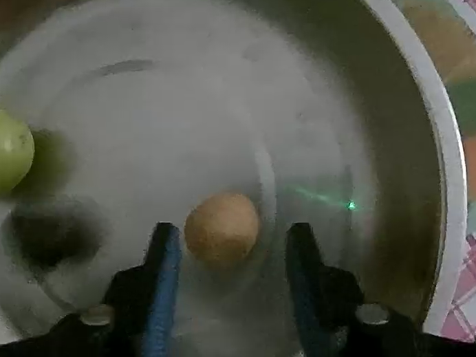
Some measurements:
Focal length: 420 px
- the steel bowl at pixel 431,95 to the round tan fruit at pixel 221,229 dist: 78 mm
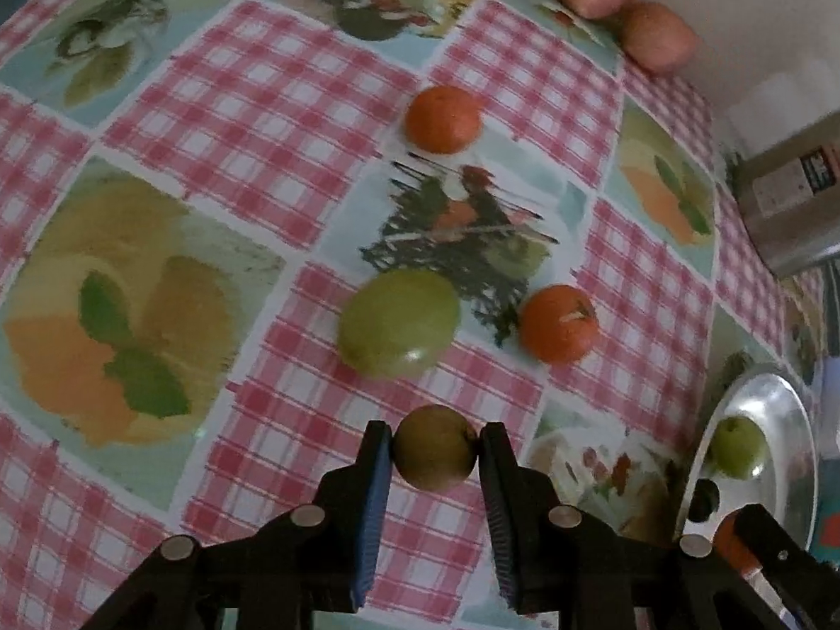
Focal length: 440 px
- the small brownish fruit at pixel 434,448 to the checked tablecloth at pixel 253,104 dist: 176 mm
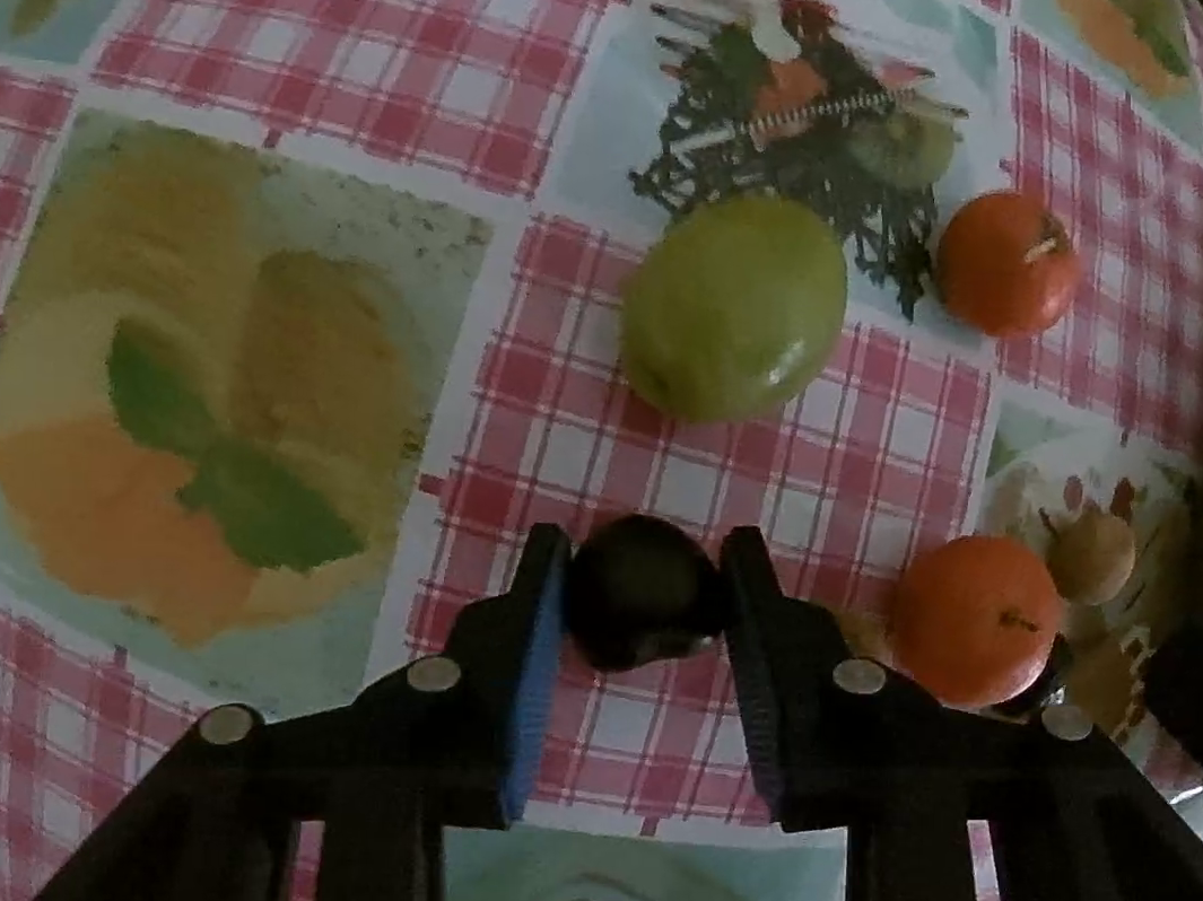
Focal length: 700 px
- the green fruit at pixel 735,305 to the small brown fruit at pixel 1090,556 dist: 121 mm
